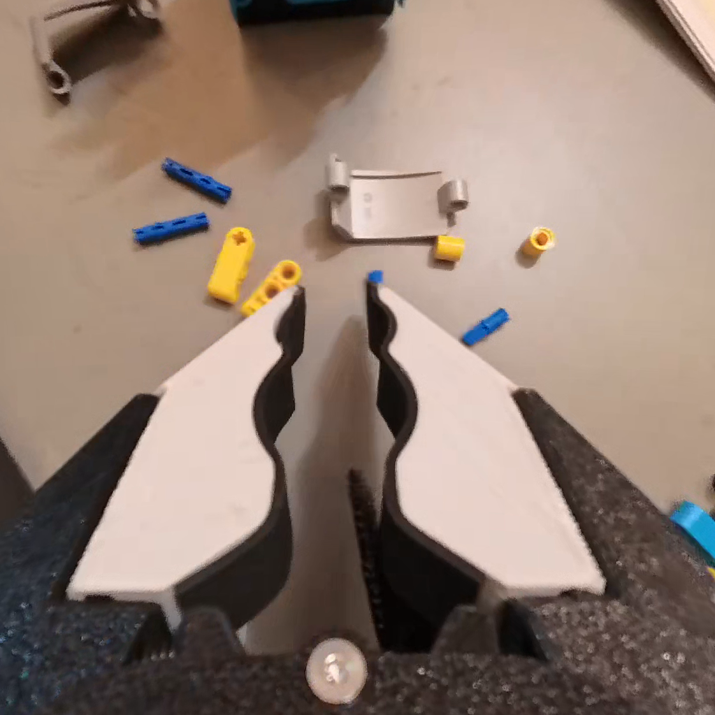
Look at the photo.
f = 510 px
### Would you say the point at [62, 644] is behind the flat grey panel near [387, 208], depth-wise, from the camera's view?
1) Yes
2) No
2)

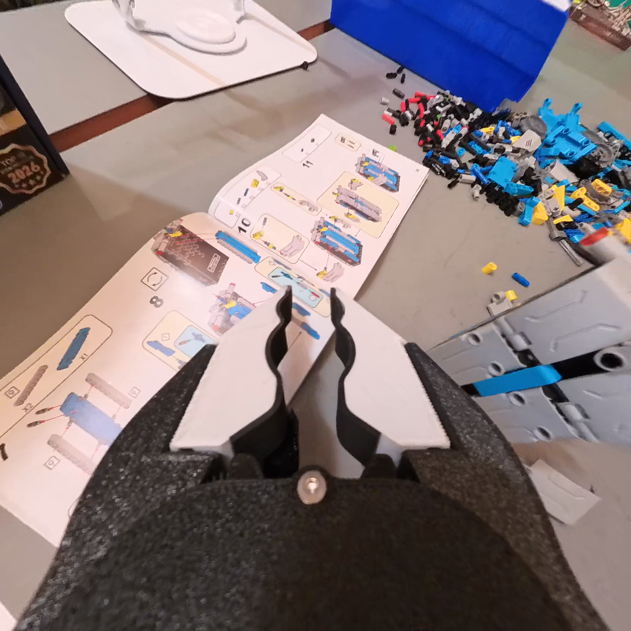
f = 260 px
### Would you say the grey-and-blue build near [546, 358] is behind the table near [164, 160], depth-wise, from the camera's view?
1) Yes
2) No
2)

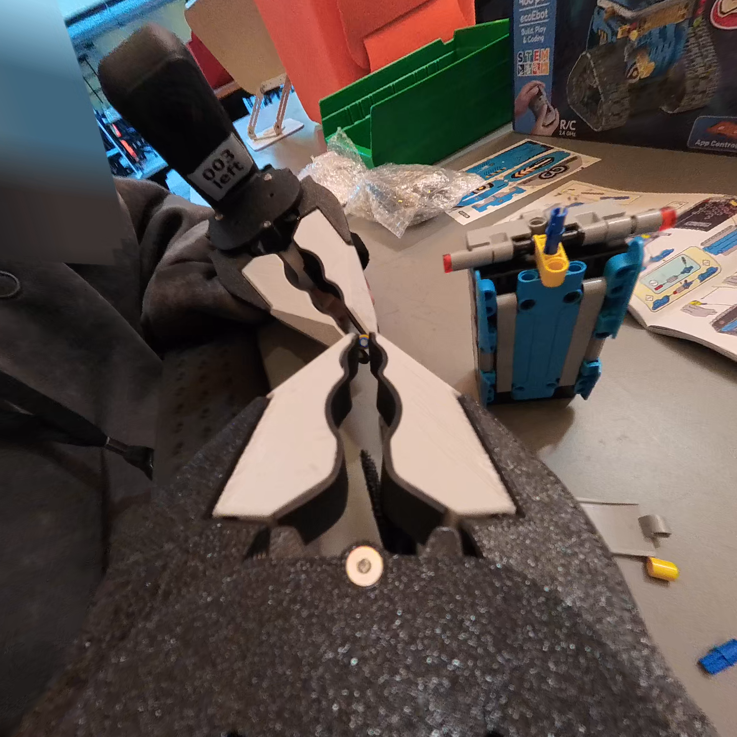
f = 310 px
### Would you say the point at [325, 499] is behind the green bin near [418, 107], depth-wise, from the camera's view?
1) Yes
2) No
2)

